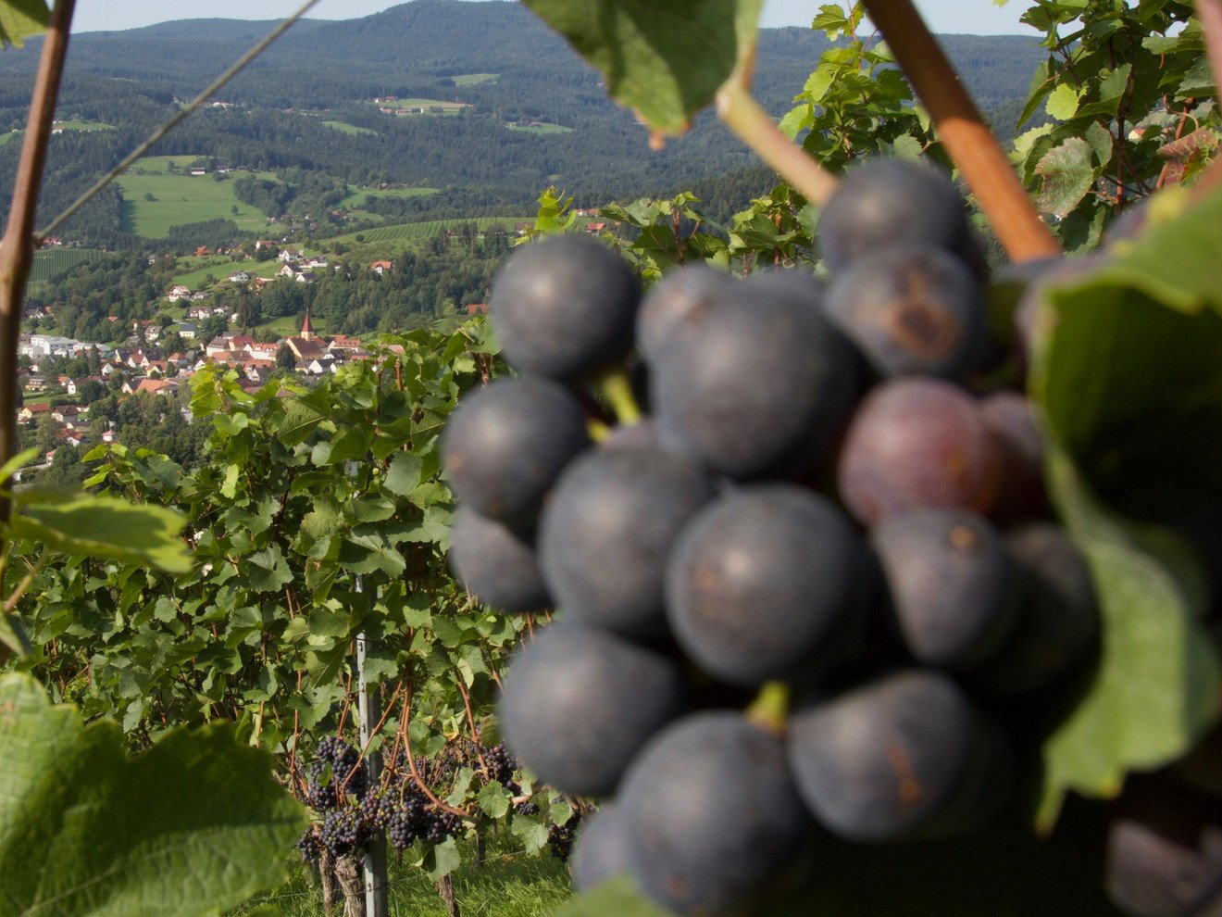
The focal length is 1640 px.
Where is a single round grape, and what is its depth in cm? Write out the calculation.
Pixel: (898, 759)
Endpoints: (788, 754), (1008, 766)
Size in pixels = √((1008 - 788)² + (766 - 754)²) = 220 px
True size ≈ 1.7 cm
Depth = focal length · true size / size in pixels = 1640 · 1.7 / 220 = 12.7 cm
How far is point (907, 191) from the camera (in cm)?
12.8
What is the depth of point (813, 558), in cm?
12.2
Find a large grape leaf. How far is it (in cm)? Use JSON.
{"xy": [1165, 425], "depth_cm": 12.2}
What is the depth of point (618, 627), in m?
0.126
